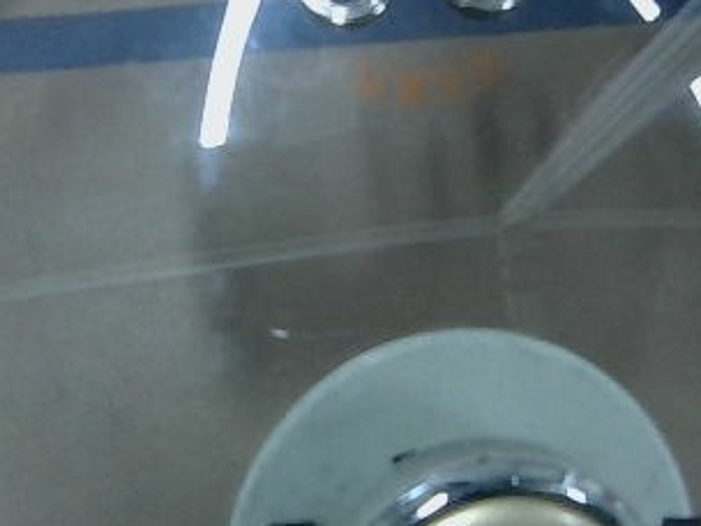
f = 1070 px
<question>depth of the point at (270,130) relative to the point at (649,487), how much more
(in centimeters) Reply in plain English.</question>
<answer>By about 3.9 cm.</answer>
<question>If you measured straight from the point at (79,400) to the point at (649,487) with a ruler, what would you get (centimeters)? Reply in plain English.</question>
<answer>Roughly 10.8 cm.</answer>
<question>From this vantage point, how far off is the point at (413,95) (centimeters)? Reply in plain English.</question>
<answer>It's 20.2 cm away.</answer>
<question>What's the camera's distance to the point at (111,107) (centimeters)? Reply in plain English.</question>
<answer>It's 20.2 cm away.</answer>
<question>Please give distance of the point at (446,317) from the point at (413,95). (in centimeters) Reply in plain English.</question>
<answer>Best guess: 4.3 cm.</answer>
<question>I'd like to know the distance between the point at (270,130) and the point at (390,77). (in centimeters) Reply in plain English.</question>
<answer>About 2.5 cm apart.</answer>
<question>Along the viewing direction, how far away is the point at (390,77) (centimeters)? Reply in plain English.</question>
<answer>About 20.2 cm from the camera.</answer>
